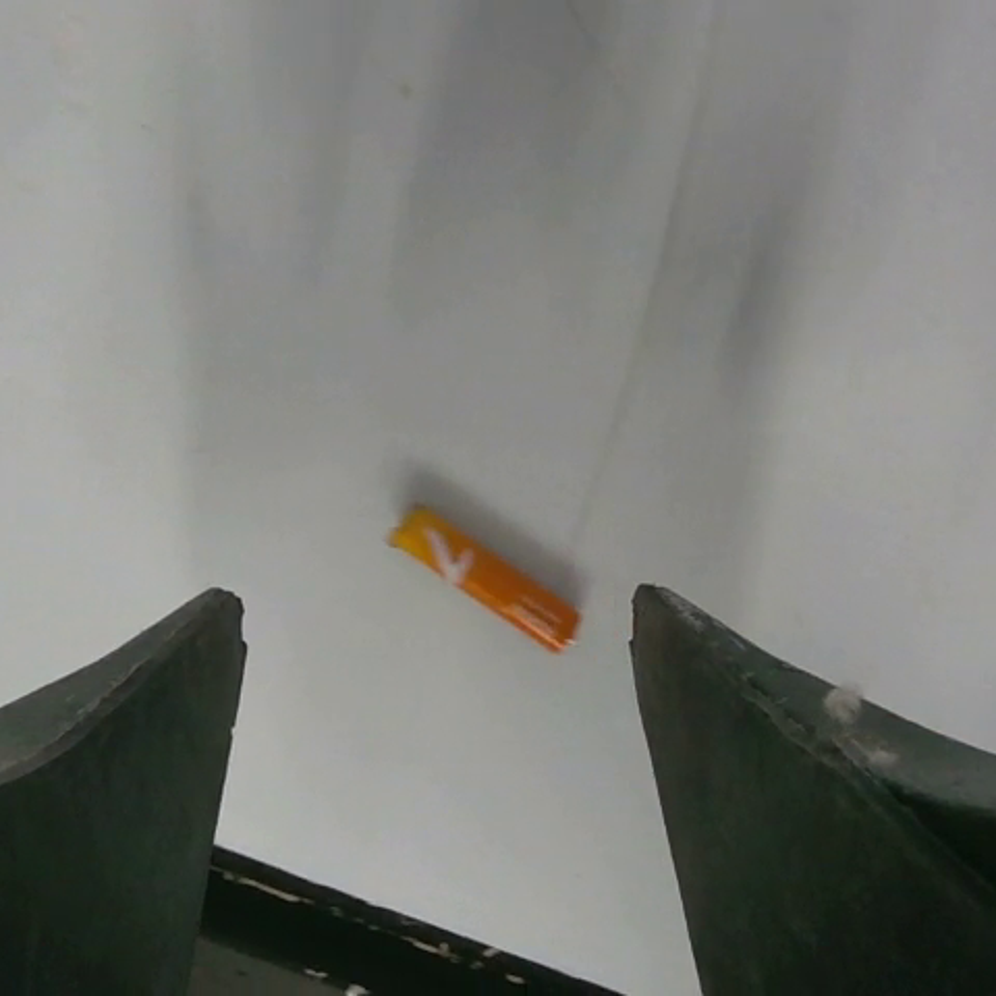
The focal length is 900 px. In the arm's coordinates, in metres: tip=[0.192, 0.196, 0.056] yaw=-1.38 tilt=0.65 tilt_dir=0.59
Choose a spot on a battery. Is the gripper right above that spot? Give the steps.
Battery: at (486, 577)
Spot straight below the gripper: (496, 522)
Offset right in the picture ≈ 0.000 m
Offset up in the picture ≈ -0.011 m
Picture right, in the arm's axes = (cos(yaw), sin(yaw)) = (cos(-1.38), sin(-1.38)) = (0.190, -0.982)
Picture up, in the arm's axes = (-sin(yaw), cos(yaw)) = (0.982, 0.190)
Move = offset right · picture right + offset up · picture up = 0.000 · (0.190, -0.982) + (-0.011) · (0.982, 0.190) = (-0.011, -0.002) m
New position = tip + move = (0.192, 0.196) + (-0.011, -0.002) = (0.181, 0.194) m
Distance to move = √((-0.011)² + (-0.002)²) = 0.011 m
Lined up (within 0.02 m)? 0.011 < 0.02, so yes
